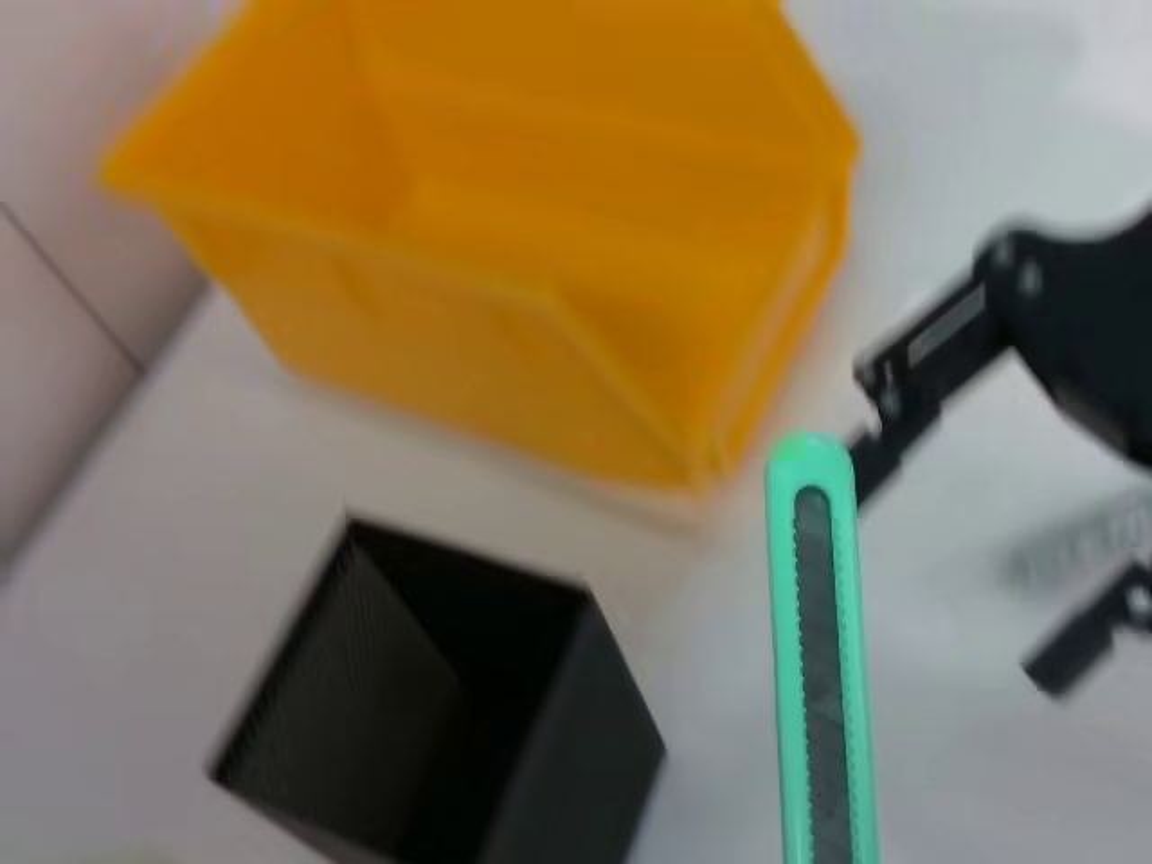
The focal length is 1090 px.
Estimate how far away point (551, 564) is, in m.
0.38
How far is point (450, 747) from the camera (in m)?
0.35
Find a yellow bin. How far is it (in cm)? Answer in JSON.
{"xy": [542, 225], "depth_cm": 46.8}
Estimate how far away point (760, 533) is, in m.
0.37
